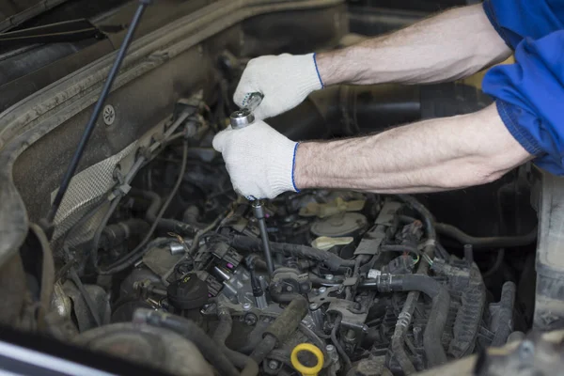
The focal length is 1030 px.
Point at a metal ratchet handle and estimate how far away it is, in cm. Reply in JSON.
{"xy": [246, 112], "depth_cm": 139.3}
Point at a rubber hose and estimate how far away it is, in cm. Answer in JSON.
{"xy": [292, 251], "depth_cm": 144.5}
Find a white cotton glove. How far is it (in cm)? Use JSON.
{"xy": [278, 83], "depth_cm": 151.5}
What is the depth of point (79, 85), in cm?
139.5
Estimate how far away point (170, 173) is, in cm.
168.0
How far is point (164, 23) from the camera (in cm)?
168.0
